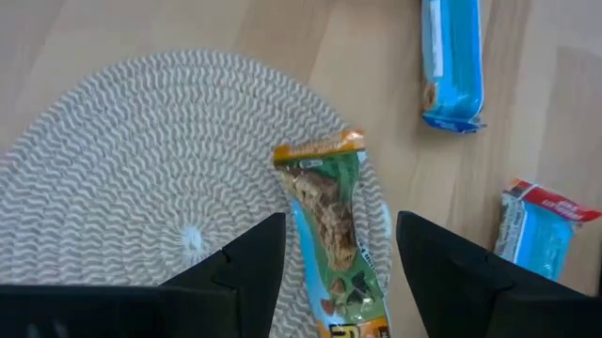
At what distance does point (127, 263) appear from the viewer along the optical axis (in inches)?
5.50

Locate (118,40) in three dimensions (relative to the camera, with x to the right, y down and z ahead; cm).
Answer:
(-10.0, -7.1, 16.2)

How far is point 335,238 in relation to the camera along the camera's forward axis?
4.95 inches

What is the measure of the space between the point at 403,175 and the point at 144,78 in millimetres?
144

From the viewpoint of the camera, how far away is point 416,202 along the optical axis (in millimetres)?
161

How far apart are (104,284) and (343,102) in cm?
14.6

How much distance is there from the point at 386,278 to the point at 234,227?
0.08 m

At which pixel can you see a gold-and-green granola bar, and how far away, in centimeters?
(328, 234), 12.7 centimeters

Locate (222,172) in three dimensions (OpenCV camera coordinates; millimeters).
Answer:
(-40, 0, 150)

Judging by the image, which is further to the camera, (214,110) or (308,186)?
(214,110)

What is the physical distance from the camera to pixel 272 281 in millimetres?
87

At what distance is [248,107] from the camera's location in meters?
0.16

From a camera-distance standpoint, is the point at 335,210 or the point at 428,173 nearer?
the point at 335,210

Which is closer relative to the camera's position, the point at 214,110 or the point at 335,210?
the point at 335,210

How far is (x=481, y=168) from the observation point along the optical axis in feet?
0.55

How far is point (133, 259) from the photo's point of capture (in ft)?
0.46

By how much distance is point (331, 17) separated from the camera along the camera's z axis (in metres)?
0.17

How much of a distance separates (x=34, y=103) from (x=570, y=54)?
0.30 m
